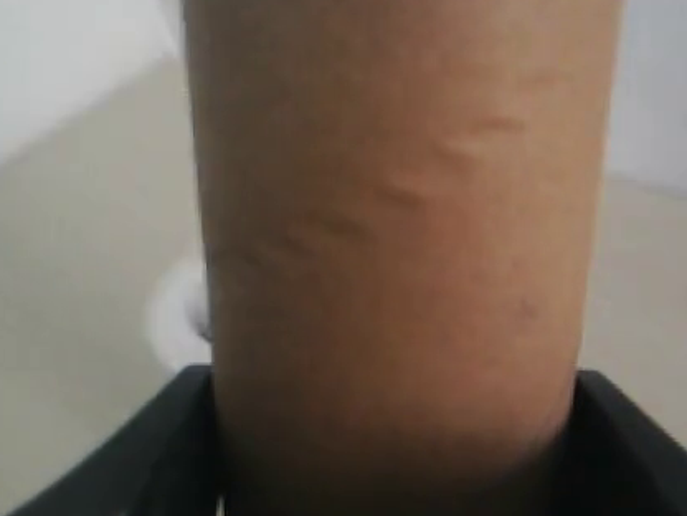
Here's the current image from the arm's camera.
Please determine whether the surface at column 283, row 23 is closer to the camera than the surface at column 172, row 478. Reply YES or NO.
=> YES
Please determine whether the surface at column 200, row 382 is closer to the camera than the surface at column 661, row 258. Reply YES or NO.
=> YES
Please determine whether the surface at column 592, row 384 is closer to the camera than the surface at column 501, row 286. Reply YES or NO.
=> NO
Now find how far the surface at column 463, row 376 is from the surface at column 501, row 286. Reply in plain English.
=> roughly 11 mm
